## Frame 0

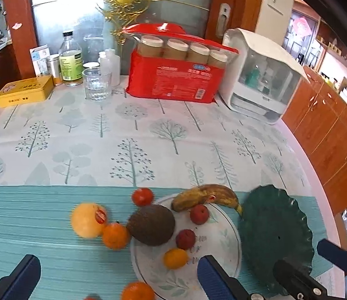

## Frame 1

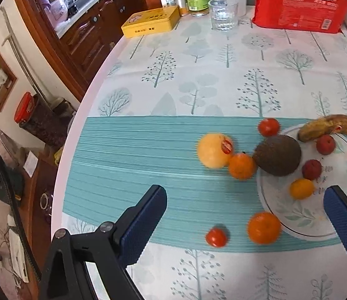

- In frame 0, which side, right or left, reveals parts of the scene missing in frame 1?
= right
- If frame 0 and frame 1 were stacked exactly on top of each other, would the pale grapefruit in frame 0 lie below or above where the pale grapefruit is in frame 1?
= below
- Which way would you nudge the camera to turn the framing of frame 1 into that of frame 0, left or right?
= right
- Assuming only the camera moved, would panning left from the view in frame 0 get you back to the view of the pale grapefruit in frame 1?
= yes
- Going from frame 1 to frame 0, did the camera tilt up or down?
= up
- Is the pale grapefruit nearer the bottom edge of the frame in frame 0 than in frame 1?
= yes
